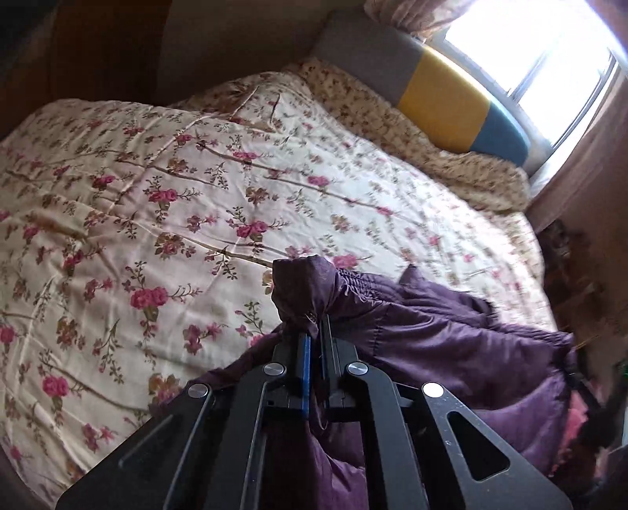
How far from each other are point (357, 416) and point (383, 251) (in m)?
0.24

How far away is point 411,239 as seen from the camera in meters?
0.32

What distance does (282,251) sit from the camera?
0.23 metres

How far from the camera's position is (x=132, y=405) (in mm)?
108

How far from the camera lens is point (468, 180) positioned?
0.86 meters

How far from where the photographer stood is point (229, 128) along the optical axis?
0.976 feet

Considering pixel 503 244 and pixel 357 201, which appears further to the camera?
pixel 503 244

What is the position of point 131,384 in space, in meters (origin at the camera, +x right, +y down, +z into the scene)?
(-0.126, 0.084, 0.116)

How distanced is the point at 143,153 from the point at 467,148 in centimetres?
108.4

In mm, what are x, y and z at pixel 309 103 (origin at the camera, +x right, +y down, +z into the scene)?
(-11, -437, 561)

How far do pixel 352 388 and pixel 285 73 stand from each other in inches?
32.16

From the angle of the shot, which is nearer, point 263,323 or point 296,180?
point 263,323

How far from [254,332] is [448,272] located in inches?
11.46

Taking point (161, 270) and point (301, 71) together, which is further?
point (301, 71)

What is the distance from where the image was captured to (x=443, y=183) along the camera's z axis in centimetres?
86.3

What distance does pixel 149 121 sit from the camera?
256 millimetres

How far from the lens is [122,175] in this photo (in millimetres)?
198

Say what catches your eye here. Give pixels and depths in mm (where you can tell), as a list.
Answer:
- cream floral quilt [176, 195]: 209 mm
- large purple quilted jacket [443, 341]
